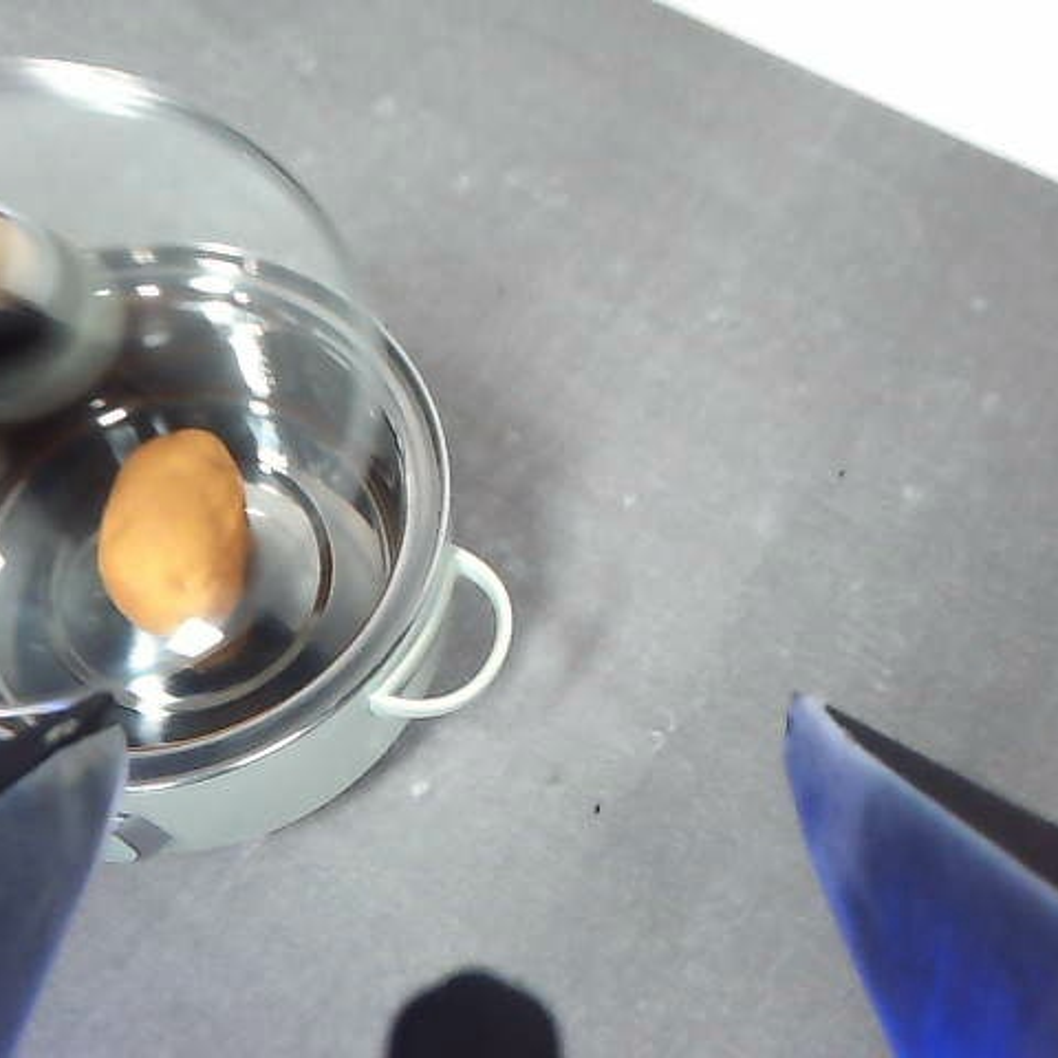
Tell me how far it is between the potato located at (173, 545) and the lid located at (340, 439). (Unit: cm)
~9.0 centimetres
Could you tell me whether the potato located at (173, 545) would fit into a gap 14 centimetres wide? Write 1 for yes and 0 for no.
1
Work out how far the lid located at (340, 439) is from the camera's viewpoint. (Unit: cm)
Roughly 45.3 centimetres from the viewpoint.
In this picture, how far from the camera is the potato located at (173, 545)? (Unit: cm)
Looks like 41.2 centimetres.
